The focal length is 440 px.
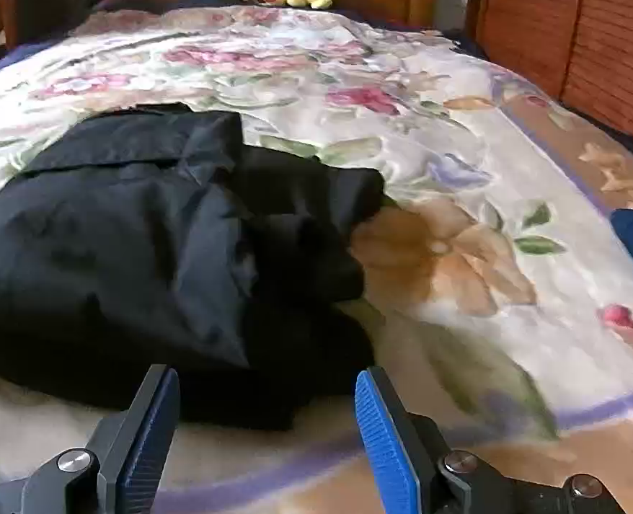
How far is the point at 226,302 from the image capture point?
0.543 feet

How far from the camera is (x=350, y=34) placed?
1.224 meters

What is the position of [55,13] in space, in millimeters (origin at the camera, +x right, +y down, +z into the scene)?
(-890, -869, 1215)

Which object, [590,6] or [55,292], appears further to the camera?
[590,6]

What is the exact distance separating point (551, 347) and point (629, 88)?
0.694 meters

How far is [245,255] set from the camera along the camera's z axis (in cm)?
17.6

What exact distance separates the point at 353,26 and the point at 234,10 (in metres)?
0.405

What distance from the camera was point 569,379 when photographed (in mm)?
216

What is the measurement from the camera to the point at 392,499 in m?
0.078

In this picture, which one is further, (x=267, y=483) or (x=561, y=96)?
(x=561, y=96)

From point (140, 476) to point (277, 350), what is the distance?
97 millimetres

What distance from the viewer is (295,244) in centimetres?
20.0

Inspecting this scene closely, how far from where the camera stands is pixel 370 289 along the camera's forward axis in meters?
0.279

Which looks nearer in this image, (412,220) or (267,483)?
(267,483)

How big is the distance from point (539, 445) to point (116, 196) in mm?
243

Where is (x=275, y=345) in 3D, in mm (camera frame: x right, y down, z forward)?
(-16, 34, 170)

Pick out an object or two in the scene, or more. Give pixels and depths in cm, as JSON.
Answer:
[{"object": "folded black garment", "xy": [139, 247], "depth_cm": 18.2}, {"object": "floral bedspread", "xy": [451, 120], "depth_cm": 56.0}]

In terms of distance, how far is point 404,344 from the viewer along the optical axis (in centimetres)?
24.2
